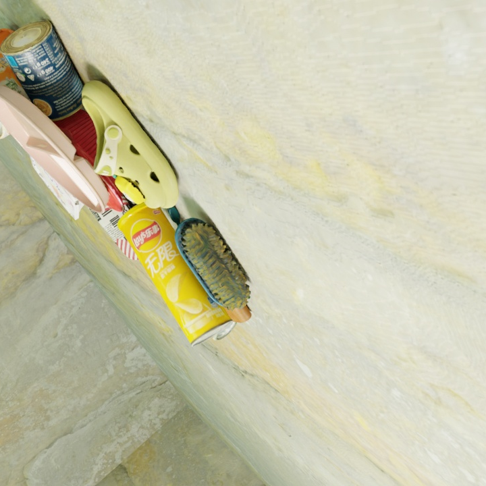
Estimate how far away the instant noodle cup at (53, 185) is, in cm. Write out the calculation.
Opposite edges: (30, 159), (81, 210)
True size across the view ≈ 13.3 cm
Size in pixels = √((81 - 30)² + (210 - 159)²) = 72 px
Focal length ≈ 620 px
Depth = focal length × true size / size in pixels = 620 × 13.3 / 72 = 114.5 cm
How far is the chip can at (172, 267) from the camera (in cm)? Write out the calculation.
Opposite edges: (133, 206), (217, 339)
True size across the view ≈ 22.8 cm
Size in pixels = √((217 - 133)² + (339 - 206)²) = 157 px
Depth = focal length × true size / size in pixels = 620 × 22.8 / 157 = 90.0 cm
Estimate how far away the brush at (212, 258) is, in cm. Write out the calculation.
Opposite edges: (184, 219), (241, 308)
True size across the view ≈ 14.2 cm
Size in pixels = √((241 - 184)² + (308 - 219)²) = 106 px
Depth = focal length × true size / size in pixels = 620 × 14.2 / 106 = 83.1 cm
